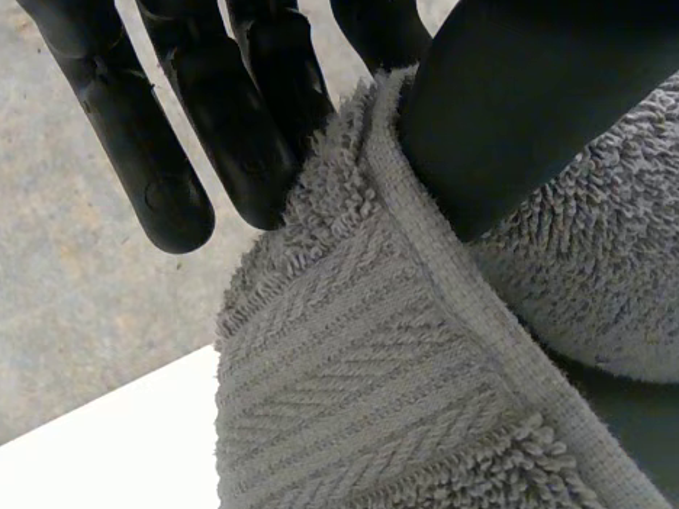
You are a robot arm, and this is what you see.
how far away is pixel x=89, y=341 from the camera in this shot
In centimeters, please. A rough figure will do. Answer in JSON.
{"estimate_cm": 65}
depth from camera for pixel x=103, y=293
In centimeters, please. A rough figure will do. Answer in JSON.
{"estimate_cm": 64}
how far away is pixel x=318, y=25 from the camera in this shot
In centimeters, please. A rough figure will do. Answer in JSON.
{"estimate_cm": 68}
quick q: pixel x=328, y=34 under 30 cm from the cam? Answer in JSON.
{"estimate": false}
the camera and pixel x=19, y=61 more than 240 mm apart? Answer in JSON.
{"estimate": true}
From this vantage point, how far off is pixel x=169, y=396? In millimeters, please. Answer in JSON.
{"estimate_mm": 597}
